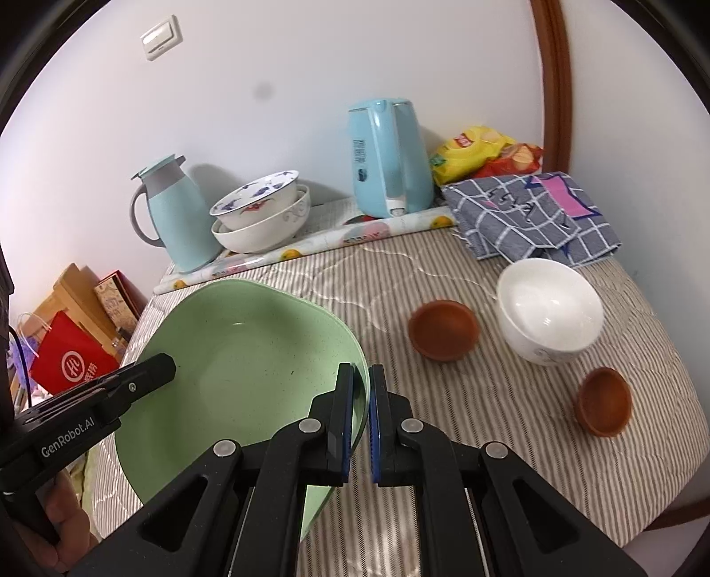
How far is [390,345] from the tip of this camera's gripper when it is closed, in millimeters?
172

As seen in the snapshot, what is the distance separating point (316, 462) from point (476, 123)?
65.1cm

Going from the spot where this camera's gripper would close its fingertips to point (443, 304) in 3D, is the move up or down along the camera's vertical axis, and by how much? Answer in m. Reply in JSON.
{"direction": "up", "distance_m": 0.034}

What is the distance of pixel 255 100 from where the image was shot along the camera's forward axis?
0.403 m

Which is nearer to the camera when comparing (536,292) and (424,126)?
(536,292)

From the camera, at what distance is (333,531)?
173 millimetres

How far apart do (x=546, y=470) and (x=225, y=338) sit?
0.284m

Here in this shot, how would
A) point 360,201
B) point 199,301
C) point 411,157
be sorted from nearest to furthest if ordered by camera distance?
point 199,301 < point 411,157 < point 360,201

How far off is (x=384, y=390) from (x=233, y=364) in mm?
102

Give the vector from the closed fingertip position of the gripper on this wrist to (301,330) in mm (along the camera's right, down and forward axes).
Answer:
(-33, -21, 14)

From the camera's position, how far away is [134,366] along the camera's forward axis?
0.117 metres

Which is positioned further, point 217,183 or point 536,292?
point 217,183

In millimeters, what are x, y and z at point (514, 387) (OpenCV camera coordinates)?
(153, 85, 231)

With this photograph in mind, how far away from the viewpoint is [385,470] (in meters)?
0.065

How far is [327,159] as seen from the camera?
516mm

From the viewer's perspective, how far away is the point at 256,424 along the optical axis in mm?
134

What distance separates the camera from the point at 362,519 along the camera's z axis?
0.179m

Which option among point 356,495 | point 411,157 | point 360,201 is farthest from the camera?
point 360,201

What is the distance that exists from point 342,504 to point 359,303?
0.237 metres

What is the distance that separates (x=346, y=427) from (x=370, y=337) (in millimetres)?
231

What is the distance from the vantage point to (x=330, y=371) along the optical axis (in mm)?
135

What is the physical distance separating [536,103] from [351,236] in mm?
566

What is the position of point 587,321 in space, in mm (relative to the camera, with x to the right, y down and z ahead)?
(234, 20, 209)

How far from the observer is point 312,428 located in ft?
0.250

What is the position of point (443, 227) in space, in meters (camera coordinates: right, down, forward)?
(0.135, -0.122, 0.421)

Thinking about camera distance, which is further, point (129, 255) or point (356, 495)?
point (129, 255)

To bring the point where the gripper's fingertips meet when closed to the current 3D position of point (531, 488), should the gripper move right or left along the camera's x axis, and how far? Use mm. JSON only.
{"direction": "right", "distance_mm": 43}
